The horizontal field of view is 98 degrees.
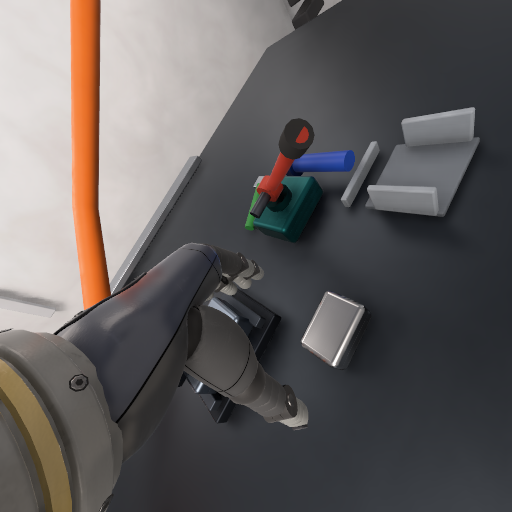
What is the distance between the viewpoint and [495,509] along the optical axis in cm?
18.9

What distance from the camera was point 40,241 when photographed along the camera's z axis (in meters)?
1.437

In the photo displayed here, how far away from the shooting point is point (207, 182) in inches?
33.69

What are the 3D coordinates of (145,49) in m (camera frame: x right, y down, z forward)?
(-0.751, -1.404, 1.512)

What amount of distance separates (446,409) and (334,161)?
374mm

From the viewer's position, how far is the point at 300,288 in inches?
15.76

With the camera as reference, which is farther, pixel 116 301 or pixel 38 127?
pixel 38 127

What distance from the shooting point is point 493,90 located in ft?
1.115

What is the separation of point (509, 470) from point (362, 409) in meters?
0.120

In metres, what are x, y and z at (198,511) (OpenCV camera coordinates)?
(-0.089, 0.394, 0.343)

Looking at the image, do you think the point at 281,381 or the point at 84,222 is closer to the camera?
the point at 281,381

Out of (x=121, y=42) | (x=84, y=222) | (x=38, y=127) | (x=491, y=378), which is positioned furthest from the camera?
(x=121, y=42)

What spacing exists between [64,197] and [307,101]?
1.616 meters

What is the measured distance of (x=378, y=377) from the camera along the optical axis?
27.7 centimetres

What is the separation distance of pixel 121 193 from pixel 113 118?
48.9cm

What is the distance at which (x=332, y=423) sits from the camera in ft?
0.937

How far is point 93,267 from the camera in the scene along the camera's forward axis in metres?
0.561

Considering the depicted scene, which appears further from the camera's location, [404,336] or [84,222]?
[84,222]

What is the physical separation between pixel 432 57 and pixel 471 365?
1.843 ft

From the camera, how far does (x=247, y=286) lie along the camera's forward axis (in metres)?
0.225

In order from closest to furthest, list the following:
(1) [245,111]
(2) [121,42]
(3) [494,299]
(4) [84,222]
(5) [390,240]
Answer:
(3) [494,299], (5) [390,240], (4) [84,222], (1) [245,111], (2) [121,42]

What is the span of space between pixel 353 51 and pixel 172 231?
0.800m

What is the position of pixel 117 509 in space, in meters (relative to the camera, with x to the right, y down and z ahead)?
(-0.276, 0.504, 0.442)
